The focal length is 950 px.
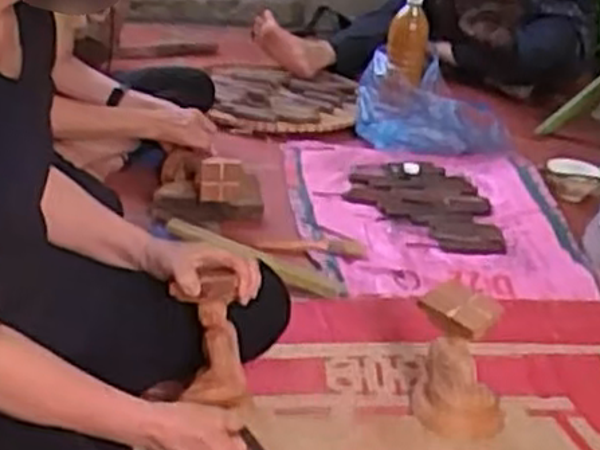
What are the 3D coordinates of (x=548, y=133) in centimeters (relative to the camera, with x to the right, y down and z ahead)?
(59.2, -22.3, 230.7)

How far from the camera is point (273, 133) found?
2032 millimetres

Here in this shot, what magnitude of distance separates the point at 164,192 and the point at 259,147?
15.46 inches

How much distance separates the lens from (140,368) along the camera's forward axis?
1.170m

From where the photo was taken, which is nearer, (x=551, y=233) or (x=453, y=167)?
(x=551, y=233)

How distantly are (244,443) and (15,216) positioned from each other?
0.341 metres

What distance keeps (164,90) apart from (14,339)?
0.947 m

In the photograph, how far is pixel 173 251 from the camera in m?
1.094

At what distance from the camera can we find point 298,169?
185.3 cm

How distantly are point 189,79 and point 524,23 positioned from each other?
103.4 cm

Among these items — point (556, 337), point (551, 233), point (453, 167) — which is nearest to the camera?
point (556, 337)

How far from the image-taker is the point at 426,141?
6.611ft

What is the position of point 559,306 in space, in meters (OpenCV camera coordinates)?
(0.390, 0.121, 1.485)

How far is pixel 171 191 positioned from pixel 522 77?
4.063 feet

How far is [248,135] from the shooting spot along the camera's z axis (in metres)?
2.025

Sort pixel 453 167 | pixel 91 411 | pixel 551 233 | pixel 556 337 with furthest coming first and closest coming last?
pixel 453 167 > pixel 551 233 > pixel 556 337 > pixel 91 411

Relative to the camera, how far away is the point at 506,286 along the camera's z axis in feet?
5.158

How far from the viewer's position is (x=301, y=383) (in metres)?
1.280

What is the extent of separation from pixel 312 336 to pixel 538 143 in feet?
3.633

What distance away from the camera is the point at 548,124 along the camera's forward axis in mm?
2307

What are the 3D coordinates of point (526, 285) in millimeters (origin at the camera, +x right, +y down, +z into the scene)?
(366, 95, 1584)
